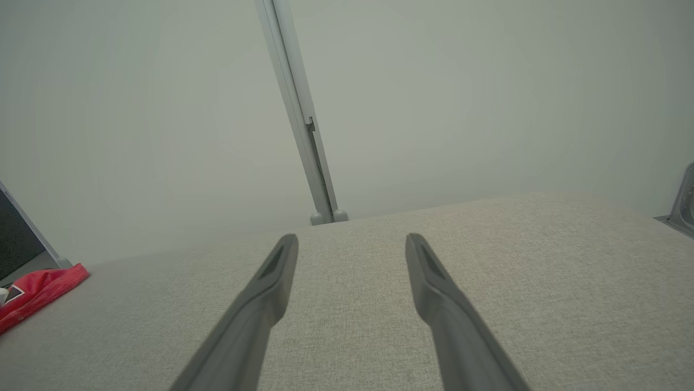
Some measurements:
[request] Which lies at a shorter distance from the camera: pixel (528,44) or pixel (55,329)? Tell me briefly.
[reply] Measured from the camera, the closer of pixel (528,44) and pixel (55,329) is pixel (55,329).
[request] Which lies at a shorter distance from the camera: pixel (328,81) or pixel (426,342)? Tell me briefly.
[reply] Measured from the camera, the closer of pixel (328,81) and pixel (426,342) is pixel (426,342).
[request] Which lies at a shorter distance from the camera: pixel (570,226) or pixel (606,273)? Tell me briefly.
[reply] Measured from the camera, the closer of pixel (570,226) and pixel (606,273) is pixel (606,273).
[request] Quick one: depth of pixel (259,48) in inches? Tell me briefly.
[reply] Looking through the camera, pixel (259,48) is about 23.8 in away.
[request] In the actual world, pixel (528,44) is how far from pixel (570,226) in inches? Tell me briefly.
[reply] A string stretched from pixel (528,44) to pixel (570,226) would measure 18.5 in.
